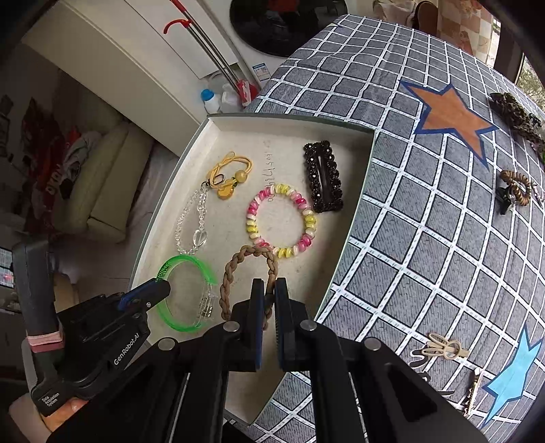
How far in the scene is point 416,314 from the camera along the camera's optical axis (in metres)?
0.138

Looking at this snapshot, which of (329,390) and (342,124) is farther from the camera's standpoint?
(342,124)

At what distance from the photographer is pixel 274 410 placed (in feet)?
0.513

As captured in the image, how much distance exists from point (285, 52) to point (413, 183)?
981mm

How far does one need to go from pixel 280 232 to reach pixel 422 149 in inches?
7.14

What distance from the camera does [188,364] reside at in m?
0.061

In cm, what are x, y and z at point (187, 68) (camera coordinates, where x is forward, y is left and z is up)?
(77.1, 40.4, 83.8)

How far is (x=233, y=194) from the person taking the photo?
0.229 metres

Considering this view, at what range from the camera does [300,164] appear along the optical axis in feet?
0.686

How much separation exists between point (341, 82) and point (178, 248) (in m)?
0.313

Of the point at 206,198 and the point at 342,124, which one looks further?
the point at 206,198

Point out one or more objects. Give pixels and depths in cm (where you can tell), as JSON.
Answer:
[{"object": "tray", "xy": [358, 191]}, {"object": "leopard scrunchie", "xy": [514, 112]}, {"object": "brown coil tie", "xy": [516, 187]}, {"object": "bangle", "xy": [186, 264]}, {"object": "grey checked tablecloth", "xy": [426, 222], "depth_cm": 15.3}]

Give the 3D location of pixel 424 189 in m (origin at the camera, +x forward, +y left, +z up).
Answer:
(0.159, -0.153, 0.042)

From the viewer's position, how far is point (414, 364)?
0.124m

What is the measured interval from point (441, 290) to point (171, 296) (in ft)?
0.949

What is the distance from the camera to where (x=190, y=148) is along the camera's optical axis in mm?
244

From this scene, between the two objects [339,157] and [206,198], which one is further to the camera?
[206,198]

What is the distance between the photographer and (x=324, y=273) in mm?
175
